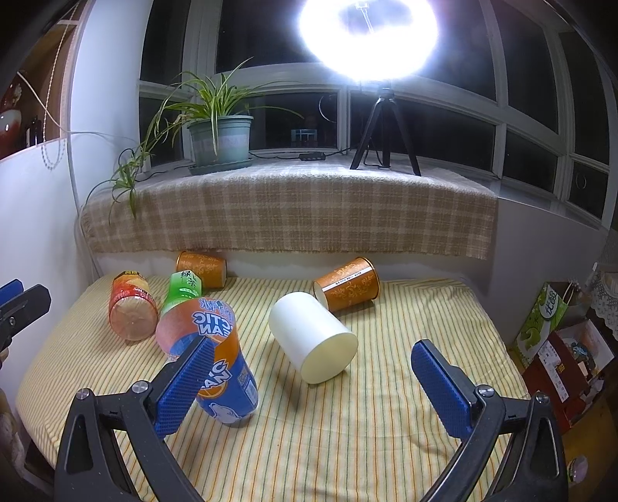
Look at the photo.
the spot at pixel (x=251, y=214) camera range ... 0.371 m.
more remote of the spot at pixel (x=144, y=100) and the white cup at (x=313, y=336) ... The spot at pixel (x=144, y=100).
